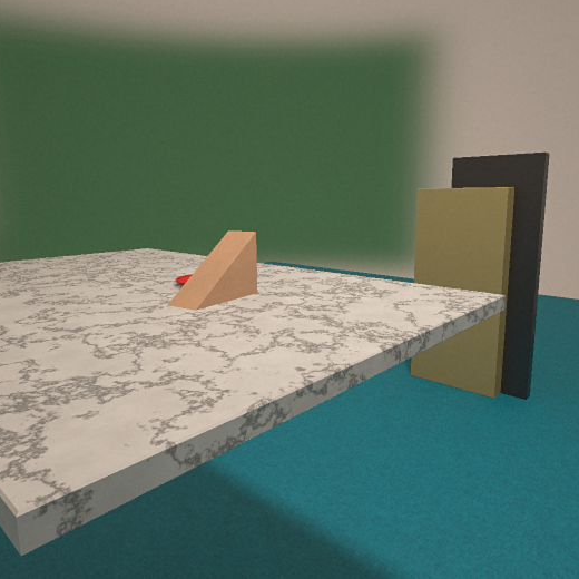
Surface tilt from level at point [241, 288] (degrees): 90
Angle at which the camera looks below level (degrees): 11
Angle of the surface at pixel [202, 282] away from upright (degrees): 54
